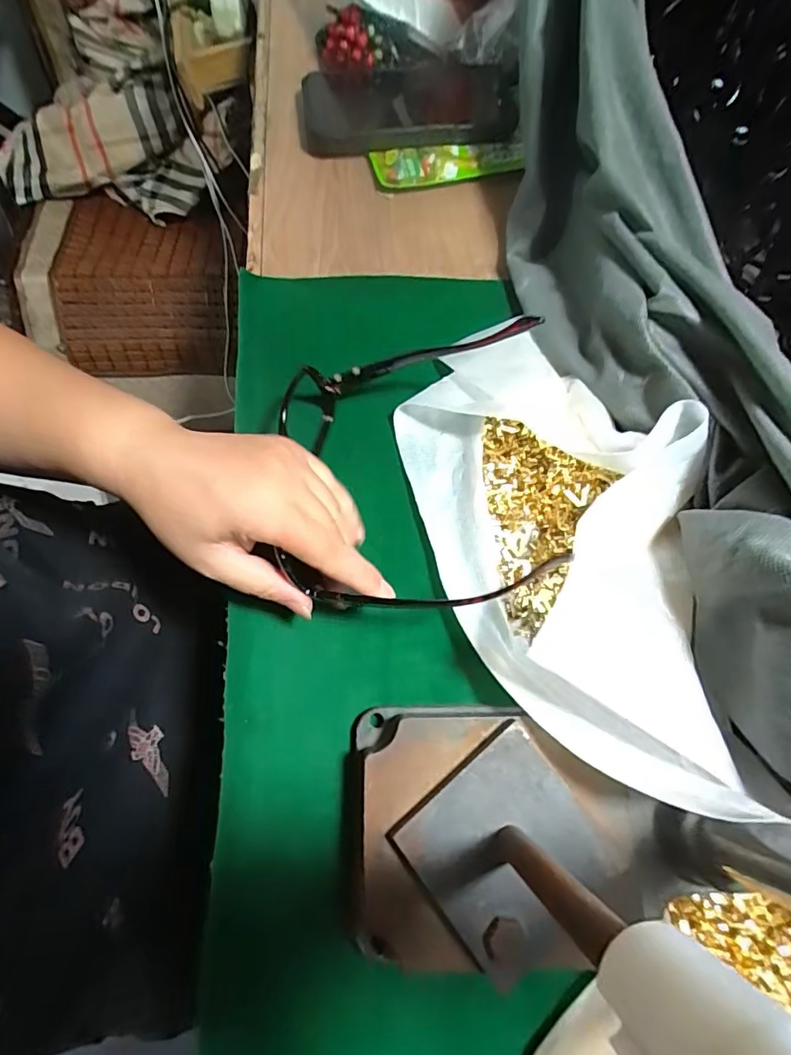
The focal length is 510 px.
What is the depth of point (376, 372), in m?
0.254
